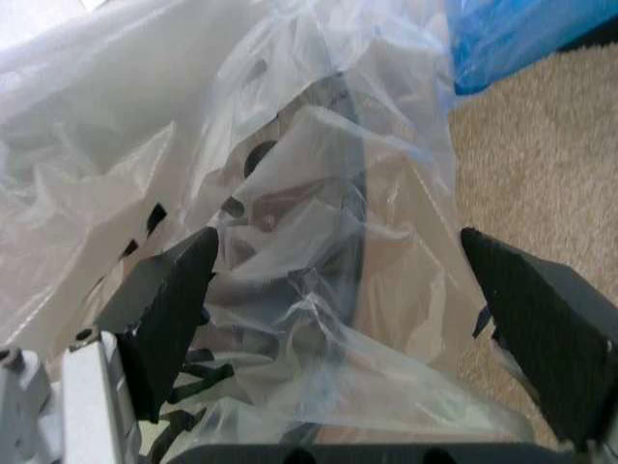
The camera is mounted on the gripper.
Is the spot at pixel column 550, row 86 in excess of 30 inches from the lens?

no

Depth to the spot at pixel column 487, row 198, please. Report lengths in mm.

Somewhere near 367 millimeters.

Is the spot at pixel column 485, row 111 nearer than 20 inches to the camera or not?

yes

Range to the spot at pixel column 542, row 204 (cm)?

Estimated at 34.8 centimeters.

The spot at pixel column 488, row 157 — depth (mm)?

Somewhere near 378 millimeters.

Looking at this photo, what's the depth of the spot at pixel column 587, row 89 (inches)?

Its depth is about 14.4 inches.

